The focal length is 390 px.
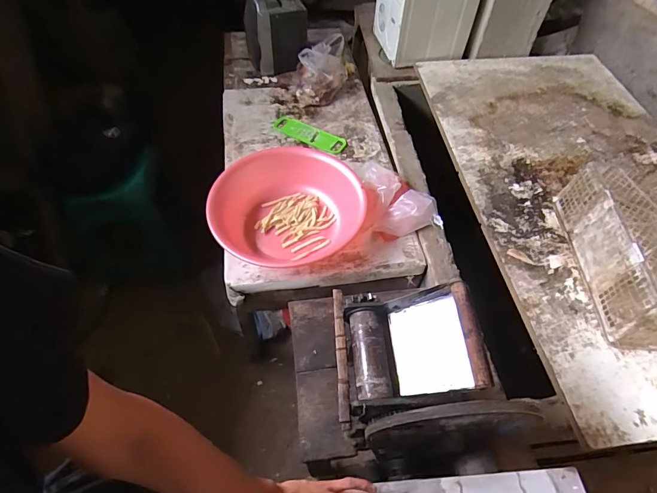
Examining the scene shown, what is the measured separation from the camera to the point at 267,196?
3.808 ft

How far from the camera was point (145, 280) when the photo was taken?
1.577 metres

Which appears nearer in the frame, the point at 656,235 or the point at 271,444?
the point at 656,235

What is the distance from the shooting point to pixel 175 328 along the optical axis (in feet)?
5.017

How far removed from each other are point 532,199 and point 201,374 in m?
1.284

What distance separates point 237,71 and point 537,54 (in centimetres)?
128.2

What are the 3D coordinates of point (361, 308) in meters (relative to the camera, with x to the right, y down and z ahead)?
(0.058, 0.110, 0.692)

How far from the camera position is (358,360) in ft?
2.128

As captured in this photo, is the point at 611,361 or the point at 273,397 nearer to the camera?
the point at 611,361

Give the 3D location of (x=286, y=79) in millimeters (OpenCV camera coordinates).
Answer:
(-163, -645, 1508)

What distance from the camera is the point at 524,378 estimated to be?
0.978 meters

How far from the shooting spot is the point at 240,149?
1.282 meters

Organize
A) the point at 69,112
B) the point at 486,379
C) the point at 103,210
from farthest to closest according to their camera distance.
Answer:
the point at 103,210 → the point at 69,112 → the point at 486,379

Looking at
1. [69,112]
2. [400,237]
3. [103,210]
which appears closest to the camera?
[400,237]

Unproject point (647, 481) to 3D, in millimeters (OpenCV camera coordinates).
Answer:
(727, 537, 892)

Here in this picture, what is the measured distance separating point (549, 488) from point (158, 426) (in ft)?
1.749

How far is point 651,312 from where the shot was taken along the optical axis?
0.813 meters

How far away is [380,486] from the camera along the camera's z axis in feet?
1.806

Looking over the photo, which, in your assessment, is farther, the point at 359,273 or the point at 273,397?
the point at 273,397

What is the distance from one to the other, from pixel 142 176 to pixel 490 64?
1411mm

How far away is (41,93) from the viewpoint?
1.262 m

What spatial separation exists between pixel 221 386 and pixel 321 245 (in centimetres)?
74.3

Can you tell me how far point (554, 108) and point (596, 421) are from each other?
1109 mm
